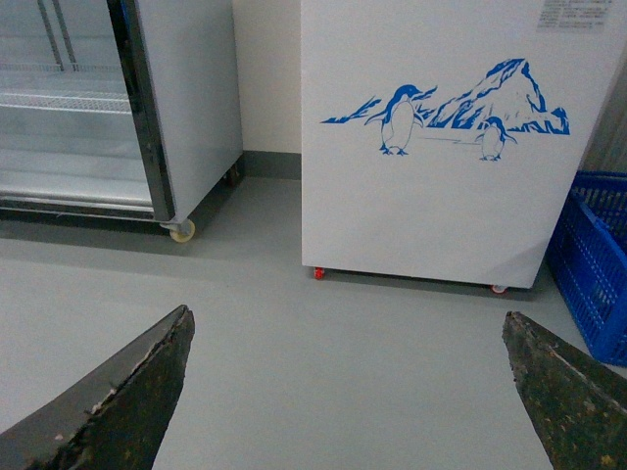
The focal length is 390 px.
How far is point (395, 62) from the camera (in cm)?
64.9
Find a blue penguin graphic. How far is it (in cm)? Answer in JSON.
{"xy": [399, 117], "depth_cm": 69.5}
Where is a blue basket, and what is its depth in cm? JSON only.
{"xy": [586, 258], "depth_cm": 79.4}
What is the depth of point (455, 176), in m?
0.739
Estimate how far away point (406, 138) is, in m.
0.714
